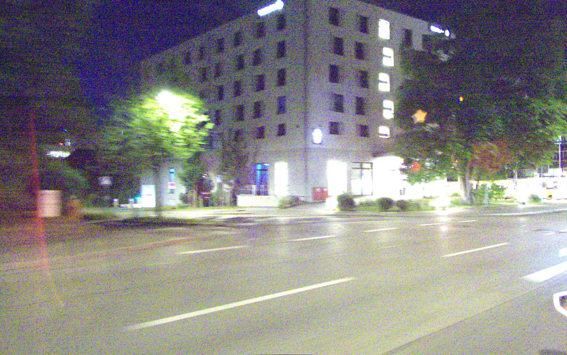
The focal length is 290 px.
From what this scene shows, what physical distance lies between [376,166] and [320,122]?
8.39 metres

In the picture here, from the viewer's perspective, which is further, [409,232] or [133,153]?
[133,153]

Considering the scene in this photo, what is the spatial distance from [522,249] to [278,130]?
86.3ft

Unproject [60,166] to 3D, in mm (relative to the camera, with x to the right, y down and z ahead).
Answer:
(-14593, -689, 19118)

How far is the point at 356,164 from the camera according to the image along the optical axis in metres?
30.9

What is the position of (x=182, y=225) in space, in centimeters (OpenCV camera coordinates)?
(-409, 186, 1184)

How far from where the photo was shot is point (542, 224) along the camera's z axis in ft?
35.8

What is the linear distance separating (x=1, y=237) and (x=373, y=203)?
70.0 feet

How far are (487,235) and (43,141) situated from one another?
14.2m

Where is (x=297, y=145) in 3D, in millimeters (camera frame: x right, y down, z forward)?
(1464, -3033, 29241)

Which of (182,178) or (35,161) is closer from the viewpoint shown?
(35,161)

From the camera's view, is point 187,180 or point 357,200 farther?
point 187,180

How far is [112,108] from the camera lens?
640 inches

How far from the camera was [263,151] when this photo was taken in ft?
104

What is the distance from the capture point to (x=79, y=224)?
34.9 feet

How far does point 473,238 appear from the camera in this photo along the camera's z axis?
8.04m

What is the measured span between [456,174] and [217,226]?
16.9 meters

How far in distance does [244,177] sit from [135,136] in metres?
18.2

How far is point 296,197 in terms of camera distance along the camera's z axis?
2657 centimetres

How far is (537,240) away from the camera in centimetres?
777

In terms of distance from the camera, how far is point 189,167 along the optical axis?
1245 inches

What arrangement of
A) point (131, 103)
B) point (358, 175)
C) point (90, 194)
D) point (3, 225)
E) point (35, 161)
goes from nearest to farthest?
point (3, 225), point (35, 161), point (131, 103), point (358, 175), point (90, 194)

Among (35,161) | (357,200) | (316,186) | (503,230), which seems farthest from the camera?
(316,186)
